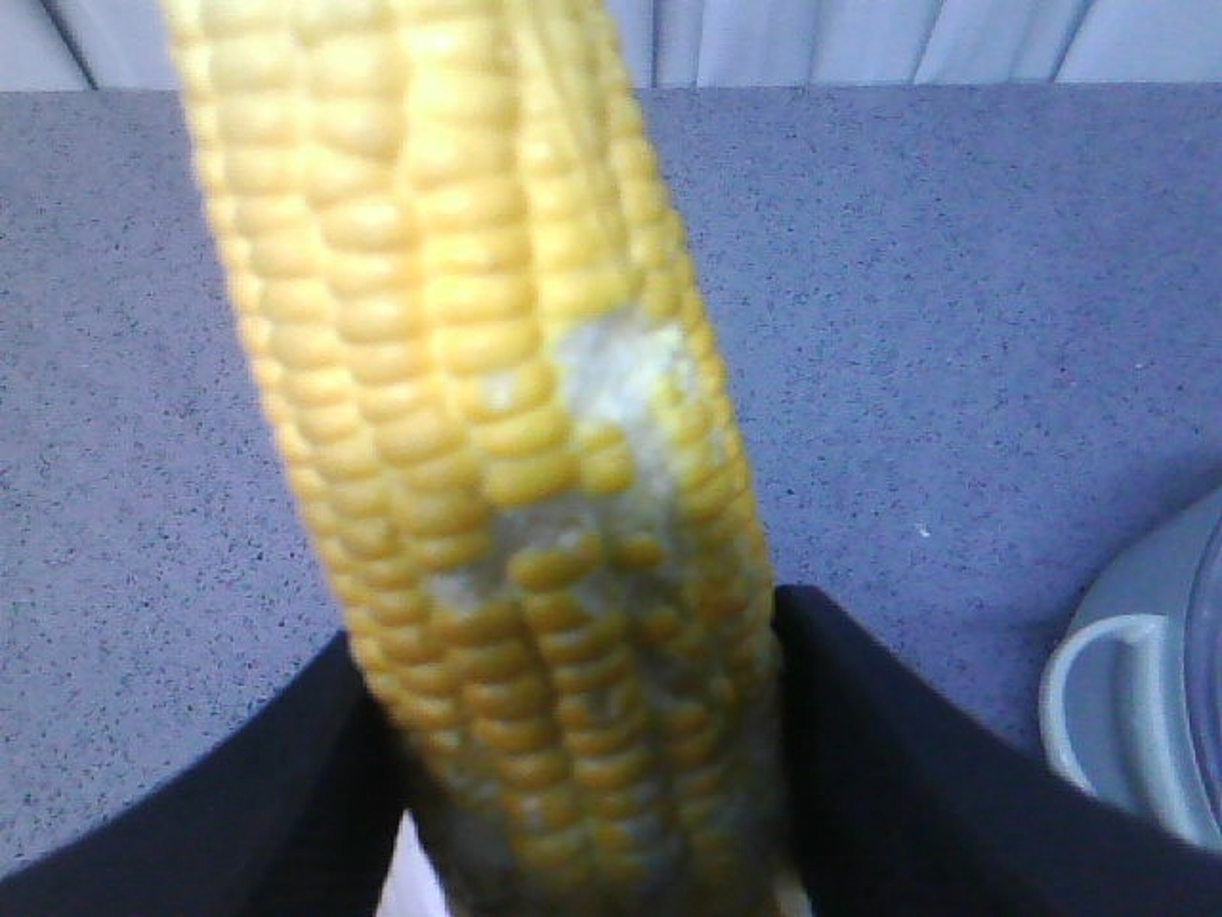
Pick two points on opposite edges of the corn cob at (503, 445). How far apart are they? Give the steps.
True span ≈ 4.2 cm
Edges: (298, 506), (725, 380)
Apparent span = sqrt((725 - 298)^2 + (506 - 380)^2) = 445 px
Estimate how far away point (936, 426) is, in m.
0.476
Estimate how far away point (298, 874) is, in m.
0.072
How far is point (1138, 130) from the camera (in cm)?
55.8
